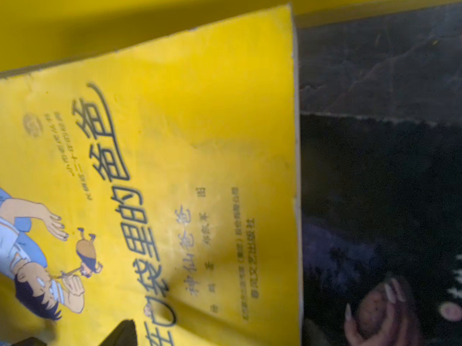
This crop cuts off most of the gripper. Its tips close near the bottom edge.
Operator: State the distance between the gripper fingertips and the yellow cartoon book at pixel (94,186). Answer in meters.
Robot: Approximately 0.072 metres.
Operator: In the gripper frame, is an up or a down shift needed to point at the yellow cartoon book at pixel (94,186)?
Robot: Up.
